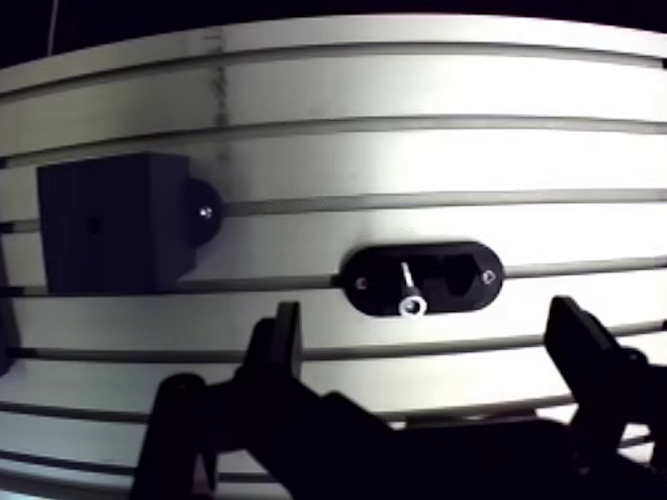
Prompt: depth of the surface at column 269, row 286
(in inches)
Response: The camera is 13.4 in from the surface at column 269, row 286.

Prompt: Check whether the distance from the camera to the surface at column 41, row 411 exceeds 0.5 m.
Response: no

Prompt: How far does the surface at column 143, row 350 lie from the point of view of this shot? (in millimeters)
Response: Looks like 345 mm.

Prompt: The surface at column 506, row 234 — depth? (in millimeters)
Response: The depth is 325 mm.

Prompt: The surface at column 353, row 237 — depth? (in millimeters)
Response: About 328 mm.

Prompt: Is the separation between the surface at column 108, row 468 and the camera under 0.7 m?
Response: yes

